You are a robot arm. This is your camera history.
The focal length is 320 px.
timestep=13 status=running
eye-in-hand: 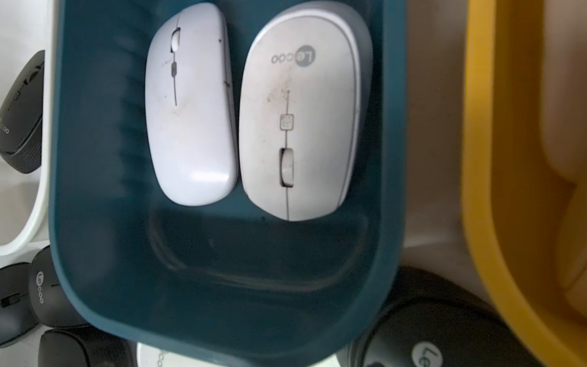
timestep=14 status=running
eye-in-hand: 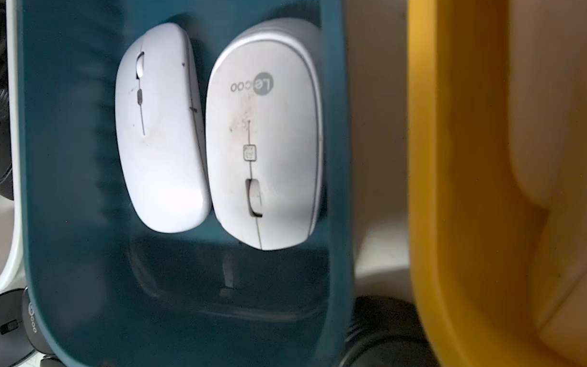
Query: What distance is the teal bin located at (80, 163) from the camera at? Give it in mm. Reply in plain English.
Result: The camera is separated from the teal bin located at (80, 163) by 170 millimeters.
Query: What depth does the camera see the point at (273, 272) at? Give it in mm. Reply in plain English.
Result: The z-distance from the camera to the point at (273, 272) is 161 millimeters.
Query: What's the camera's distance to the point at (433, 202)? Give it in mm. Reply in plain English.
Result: Looking through the camera, the point at (433, 202) is about 81 millimeters away.
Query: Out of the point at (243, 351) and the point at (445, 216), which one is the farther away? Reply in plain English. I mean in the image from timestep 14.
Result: Depth comparison of the point at (243, 351) and the point at (445, 216): the farther is the point at (243, 351).
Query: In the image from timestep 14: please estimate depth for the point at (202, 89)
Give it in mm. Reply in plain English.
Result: Judging by eye, the point at (202, 89) is 181 millimeters from the camera.
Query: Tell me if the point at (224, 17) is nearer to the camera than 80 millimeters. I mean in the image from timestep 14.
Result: no
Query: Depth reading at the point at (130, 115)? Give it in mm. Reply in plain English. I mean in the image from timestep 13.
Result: The photo places the point at (130, 115) at a depth of 190 millimeters.
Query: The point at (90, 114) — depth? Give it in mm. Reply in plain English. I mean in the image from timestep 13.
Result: The z-distance from the camera to the point at (90, 114) is 166 millimeters.
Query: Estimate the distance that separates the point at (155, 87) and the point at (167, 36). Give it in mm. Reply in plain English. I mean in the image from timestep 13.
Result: Straight-line distance, the point at (155, 87) to the point at (167, 36): 30 millimeters.
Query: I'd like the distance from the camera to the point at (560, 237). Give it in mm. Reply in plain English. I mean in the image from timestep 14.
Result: Relative to the camera, the point at (560, 237) sits at a depth of 101 millimeters.
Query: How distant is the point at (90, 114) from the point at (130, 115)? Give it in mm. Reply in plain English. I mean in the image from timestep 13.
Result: The straight-line distance between the point at (130, 115) and the point at (90, 114) is 27 millimeters.
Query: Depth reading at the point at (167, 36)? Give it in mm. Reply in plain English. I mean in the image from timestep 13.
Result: Looking through the camera, the point at (167, 36) is about 183 millimeters away.
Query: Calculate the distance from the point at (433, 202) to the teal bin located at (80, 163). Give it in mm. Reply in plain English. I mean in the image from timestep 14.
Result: The distance from the point at (433, 202) to the teal bin located at (80, 163) is 180 millimeters.
